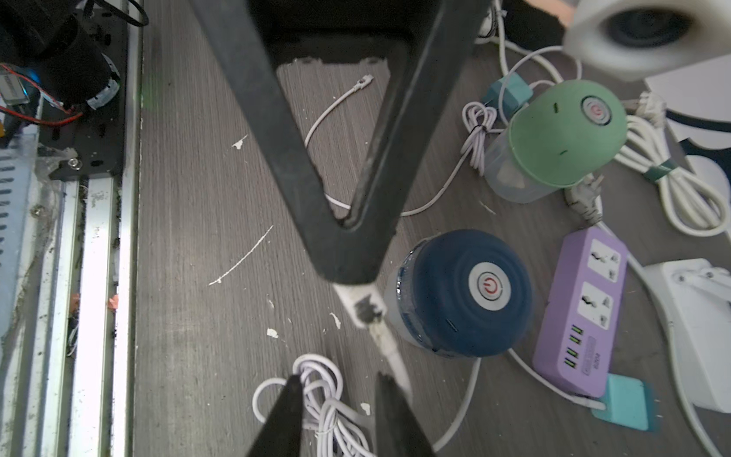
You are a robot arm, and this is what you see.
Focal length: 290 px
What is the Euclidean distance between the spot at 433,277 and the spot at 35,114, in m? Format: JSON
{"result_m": 0.411}
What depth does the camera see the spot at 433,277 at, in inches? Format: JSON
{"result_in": 7.8}
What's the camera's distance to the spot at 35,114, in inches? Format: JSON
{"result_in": 10.7}
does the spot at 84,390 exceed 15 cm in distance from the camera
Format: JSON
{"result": true}
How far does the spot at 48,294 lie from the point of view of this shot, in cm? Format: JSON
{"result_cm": 24.0}
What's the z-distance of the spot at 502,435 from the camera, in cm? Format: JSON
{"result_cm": 28.5}
